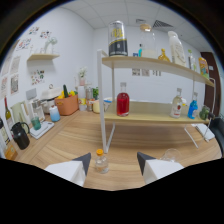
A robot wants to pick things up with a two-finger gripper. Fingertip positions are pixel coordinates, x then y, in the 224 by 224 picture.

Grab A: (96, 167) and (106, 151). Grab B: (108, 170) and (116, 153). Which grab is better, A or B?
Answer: A

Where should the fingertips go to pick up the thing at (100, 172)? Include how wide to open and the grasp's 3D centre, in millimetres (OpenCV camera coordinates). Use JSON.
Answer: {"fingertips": [[92, 156], [111, 160]], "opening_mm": 57, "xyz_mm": [-30, 129, 221]}

